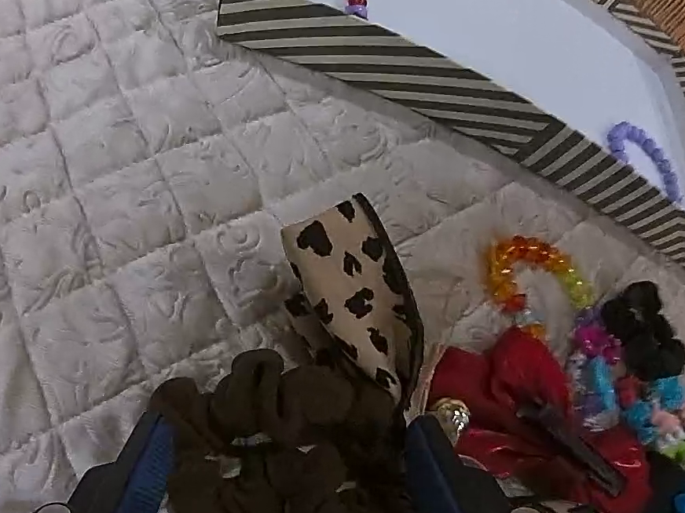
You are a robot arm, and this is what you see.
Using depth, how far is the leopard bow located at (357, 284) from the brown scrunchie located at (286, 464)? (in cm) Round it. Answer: Roughly 5cm.
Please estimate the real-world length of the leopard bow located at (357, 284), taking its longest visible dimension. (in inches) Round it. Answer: Somewhere around 2in.
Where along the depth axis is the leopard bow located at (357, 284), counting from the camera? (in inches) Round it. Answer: I'd say 5in.
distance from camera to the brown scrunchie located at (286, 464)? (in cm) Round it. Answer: 11cm from the camera.
